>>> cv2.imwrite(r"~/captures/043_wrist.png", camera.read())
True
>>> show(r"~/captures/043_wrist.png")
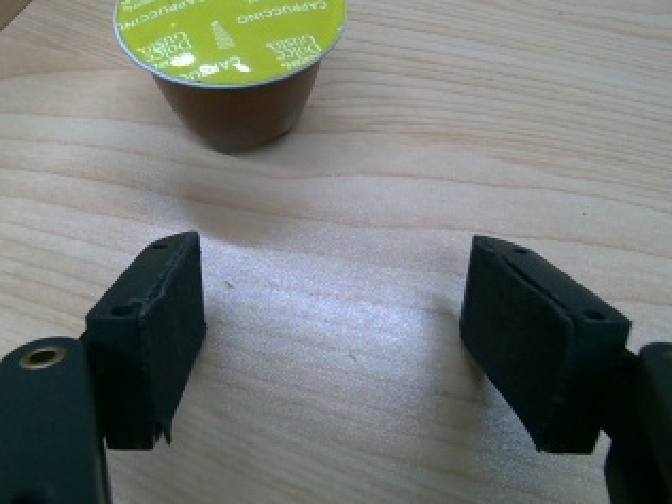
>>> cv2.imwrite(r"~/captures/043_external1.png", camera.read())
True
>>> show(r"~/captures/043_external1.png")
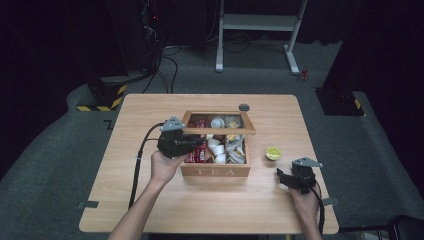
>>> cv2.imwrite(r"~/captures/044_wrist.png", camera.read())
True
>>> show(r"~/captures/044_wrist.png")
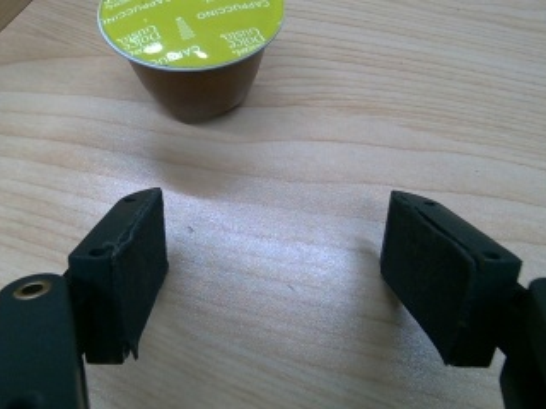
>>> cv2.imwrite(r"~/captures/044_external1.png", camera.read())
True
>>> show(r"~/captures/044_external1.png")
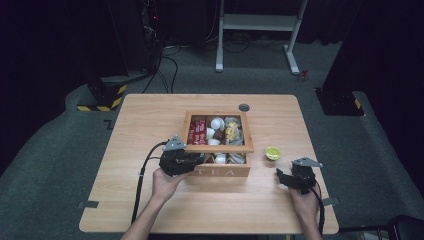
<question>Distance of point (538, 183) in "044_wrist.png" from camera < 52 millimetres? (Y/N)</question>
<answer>N</answer>
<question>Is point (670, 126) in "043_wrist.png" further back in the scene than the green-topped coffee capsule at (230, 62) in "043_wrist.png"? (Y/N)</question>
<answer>Y</answer>
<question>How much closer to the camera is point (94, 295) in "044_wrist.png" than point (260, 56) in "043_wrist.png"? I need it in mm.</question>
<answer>36 millimetres</answer>
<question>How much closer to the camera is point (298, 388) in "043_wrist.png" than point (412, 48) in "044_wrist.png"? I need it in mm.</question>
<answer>56 millimetres</answer>
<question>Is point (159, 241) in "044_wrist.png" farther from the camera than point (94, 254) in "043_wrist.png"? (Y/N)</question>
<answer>N</answer>
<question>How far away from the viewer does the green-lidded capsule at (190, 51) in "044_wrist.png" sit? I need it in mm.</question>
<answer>96 millimetres</answer>
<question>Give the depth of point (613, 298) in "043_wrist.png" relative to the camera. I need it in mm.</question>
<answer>118 millimetres</answer>
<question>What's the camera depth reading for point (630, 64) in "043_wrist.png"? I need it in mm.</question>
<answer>162 millimetres</answer>
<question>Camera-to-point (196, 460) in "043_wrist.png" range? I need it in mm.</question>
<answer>91 millimetres</answer>
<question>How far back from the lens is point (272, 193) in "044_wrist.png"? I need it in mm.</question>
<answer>119 millimetres</answer>
